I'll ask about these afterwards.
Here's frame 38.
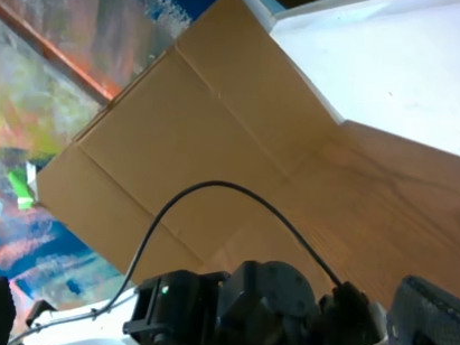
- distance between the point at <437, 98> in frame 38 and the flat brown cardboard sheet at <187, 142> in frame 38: 0.634 metres
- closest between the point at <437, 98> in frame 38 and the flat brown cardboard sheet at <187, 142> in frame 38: The point at <437, 98> in frame 38
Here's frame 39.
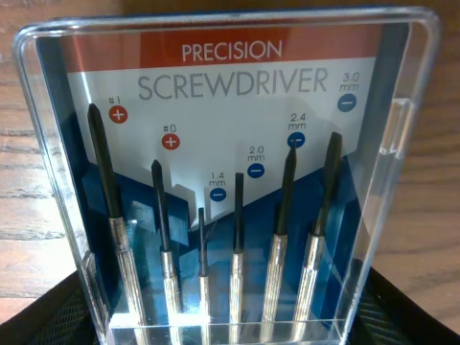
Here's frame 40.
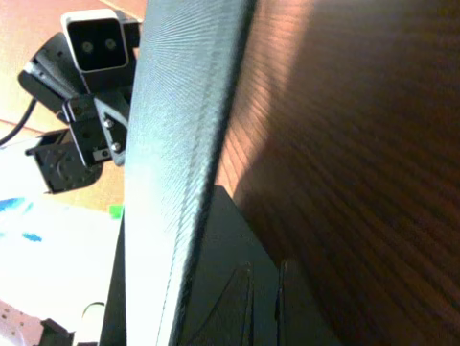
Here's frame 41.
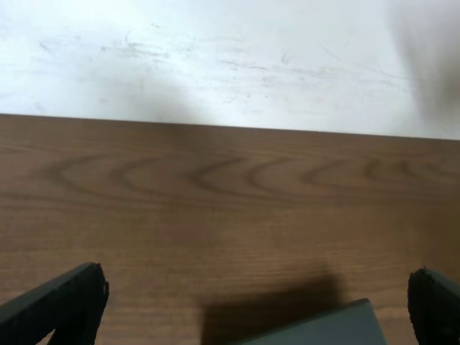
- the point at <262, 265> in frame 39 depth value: 0.073 metres
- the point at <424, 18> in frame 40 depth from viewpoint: 0.126 metres
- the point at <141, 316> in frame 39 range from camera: 0.075 metres
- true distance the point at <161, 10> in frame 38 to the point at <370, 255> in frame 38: 0.776 metres
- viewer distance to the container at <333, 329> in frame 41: 0.343 metres
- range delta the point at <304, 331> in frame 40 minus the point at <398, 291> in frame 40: -0.052 metres
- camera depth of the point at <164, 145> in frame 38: 1.054 metres
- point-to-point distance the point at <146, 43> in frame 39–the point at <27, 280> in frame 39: 0.113 metres
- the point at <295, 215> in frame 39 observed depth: 0.069 metres
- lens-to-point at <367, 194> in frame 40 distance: 0.137 metres
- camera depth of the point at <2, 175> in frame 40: 0.351 metres
